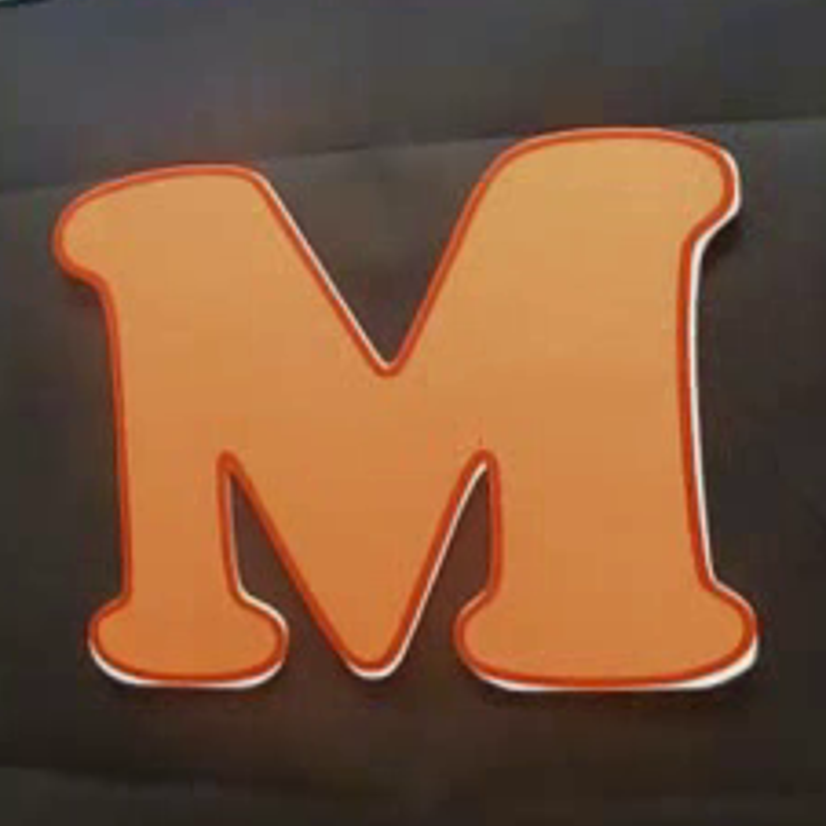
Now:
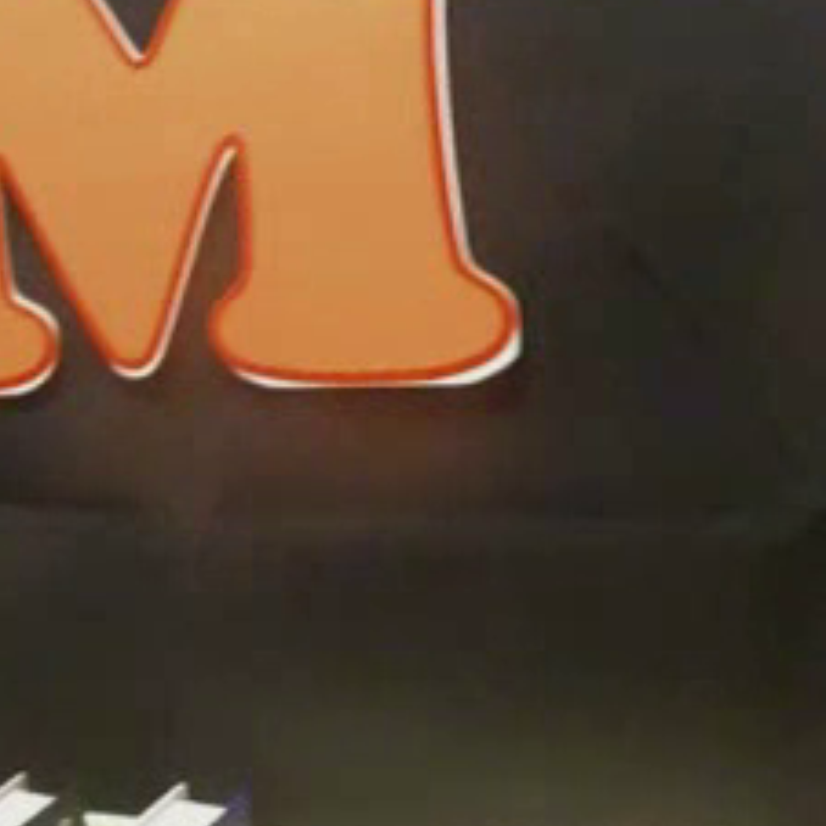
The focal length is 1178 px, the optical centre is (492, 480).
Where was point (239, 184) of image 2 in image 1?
[489, 499]
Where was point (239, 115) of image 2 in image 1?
[491, 431]
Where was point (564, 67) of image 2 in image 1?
[805, 390]
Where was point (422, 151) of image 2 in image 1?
[672, 468]
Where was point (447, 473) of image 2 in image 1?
[678, 762]
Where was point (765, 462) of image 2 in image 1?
out of view
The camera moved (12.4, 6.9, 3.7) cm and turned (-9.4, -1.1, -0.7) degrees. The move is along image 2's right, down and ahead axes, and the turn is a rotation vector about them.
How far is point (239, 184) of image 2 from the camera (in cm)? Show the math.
In image 1: (489, 499)
Lens distortion: too large to triangulate
Estimated depth: about 51.0 cm
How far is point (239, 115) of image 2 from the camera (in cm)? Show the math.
In image 1: (491, 431)
Lens distortion: too large to triangulate
Estimated depth: about 49.8 cm
